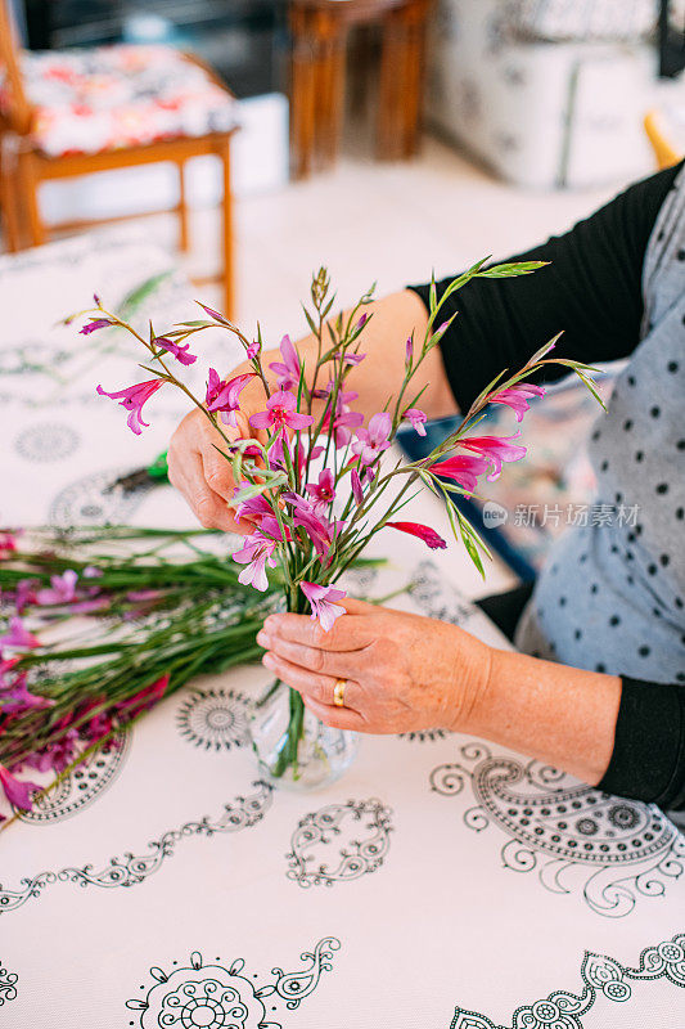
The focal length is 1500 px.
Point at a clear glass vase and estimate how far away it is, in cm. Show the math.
Location: (297, 742)
Endpoints: (256, 705), (338, 777)
Apparent size = √((338 − 256)² + (777 − 705)²) = 109 px
Actual size ≈ 7.9 cm
Depth = focal length × actual size / apparent size = 1500 × 7.9 / 109 = 108.7 cm
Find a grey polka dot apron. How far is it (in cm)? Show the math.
Location: (647, 498)
Endpoints: (600, 668), (681, 174)
Apparent size = √((681 − 600)² + (668 − 174)²) = 501 px
Actual size ≈ 40.8 cm
Depth = focal length × actual size / apparent size = 1500 × 40.8 / 501 = 122.2 cm
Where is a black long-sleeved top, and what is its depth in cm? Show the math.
Location: (590, 333)
Endpoints: (554, 241), (647, 796)
Apparent size = √((647 − 554)² + (796 − 241)²) = 563 px
Actual size ≈ 46.2 cm
Depth = focal length × actual size / apparent size = 1500 × 46.2 / 563 = 123.1 cm
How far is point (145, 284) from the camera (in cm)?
151.5
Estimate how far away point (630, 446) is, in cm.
121.1
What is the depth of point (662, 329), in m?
1.173
